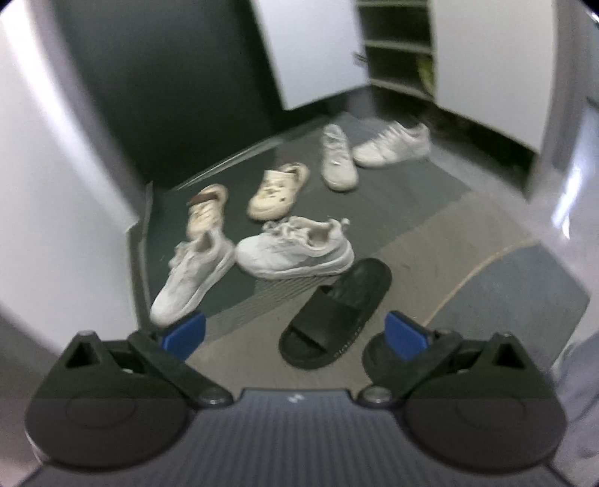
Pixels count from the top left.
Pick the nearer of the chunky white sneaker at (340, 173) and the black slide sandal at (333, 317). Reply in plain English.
Of the chunky white sneaker at (340, 173) and the black slide sandal at (333, 317), the lower depth value goes to the black slide sandal.

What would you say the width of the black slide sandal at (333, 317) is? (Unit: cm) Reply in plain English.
Width-wise, the black slide sandal at (333, 317) comes in at 11.9 cm.

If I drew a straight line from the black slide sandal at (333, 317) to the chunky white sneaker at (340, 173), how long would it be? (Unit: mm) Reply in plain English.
The direct distance between the black slide sandal at (333, 317) and the chunky white sneaker at (340, 173) works out to 436 mm.

